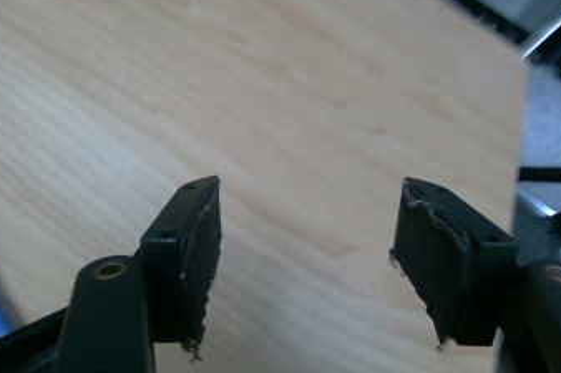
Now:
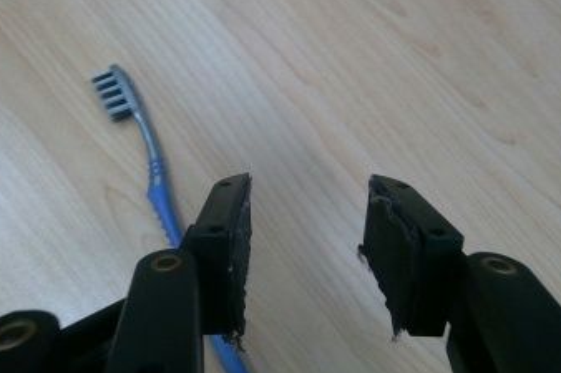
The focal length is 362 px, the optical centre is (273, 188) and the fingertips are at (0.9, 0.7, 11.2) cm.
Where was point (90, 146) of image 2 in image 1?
out of view
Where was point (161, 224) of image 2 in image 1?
out of view
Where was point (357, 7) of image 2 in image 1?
[196, 40]
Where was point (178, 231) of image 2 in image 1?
out of view
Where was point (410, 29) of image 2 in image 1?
[254, 52]
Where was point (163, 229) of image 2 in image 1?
out of view
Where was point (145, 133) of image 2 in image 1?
out of view
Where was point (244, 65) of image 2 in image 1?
[78, 104]
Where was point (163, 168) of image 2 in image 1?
out of view
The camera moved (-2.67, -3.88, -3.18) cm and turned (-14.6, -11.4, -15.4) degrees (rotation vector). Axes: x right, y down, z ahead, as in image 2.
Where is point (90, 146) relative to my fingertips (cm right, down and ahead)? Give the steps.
In image 1: out of view, so can't triangulate
Estimated depth ≈ 18.6 cm
Right of the camera = (x - centre x) · depth / focal length = (90 - 273) · 18.6 / 362 = -9.4 cm
Down from the camera = (y - centre y) · depth / focal length = (146 - 188) · 18.6 / 362 = -2.2 cm
From the fingertips = (right, down, depth) - fingertips = (-9.4, -2.2, 18.6) - (0.9, 0.7, 11.2) = (-10.3, -2.9, 7.4) cm
Between the fingers? no
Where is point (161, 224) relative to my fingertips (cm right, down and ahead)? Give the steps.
In image 1: out of view, so can't triangulate
Estimated depth ≈ 18.6 cm
Right of the camera = (x - centre x) · depth / focal length = (161 - 273) · 18.6 / 362 = -5.8 cm
Down from the camera = (y - centre y) · depth / focal length = (224 - 188) · 18.6 / 362 = 1.8 cm
From the fingertips = (right, down, depth) - fingertips = (-5.8, 1.8, 18.6) - (0.9, 0.7, 11.2) = (-6.7, 1.1, 7.4) cm
Between the fingers? no
